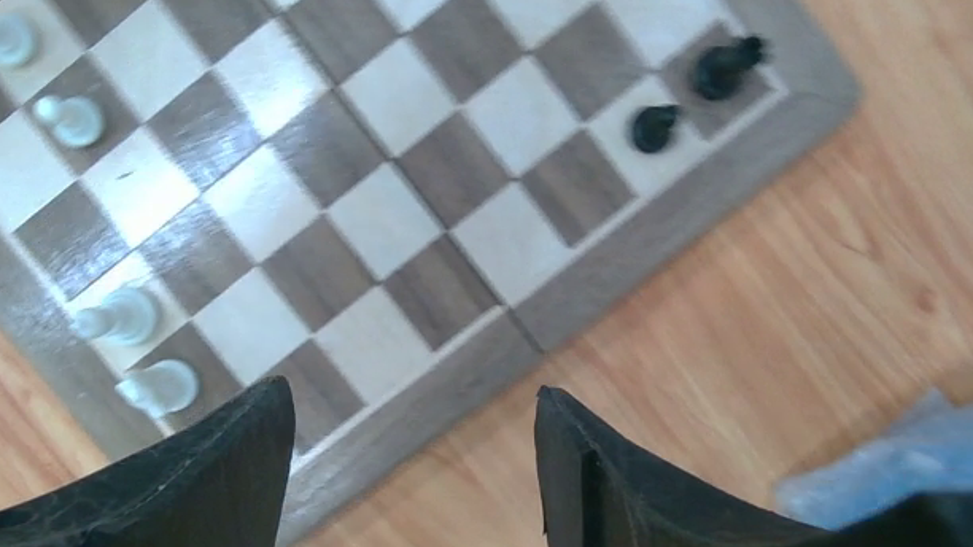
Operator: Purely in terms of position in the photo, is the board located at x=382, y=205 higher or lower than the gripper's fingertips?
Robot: higher
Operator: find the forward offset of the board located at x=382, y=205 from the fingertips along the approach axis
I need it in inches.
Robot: 3.8
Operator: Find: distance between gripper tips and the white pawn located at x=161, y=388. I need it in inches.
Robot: 4.8
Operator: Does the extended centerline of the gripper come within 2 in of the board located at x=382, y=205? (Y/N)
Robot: Y
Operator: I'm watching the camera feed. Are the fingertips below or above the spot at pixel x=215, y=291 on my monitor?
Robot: below
